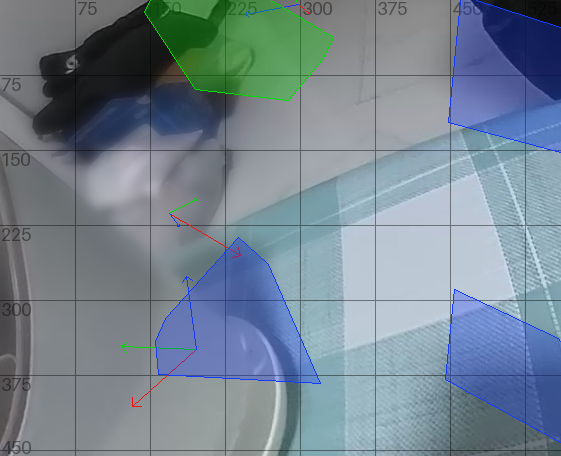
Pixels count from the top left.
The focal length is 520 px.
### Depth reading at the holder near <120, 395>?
144 mm

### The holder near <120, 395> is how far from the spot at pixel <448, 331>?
121 mm

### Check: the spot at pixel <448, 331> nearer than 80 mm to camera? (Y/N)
N

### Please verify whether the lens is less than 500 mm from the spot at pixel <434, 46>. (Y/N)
N

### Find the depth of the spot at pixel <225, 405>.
177 mm

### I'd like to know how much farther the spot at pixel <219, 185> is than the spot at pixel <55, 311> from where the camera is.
1108 mm

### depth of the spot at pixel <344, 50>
1395 mm

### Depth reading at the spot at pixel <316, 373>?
211 mm

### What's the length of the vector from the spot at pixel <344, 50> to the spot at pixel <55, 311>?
1389 mm

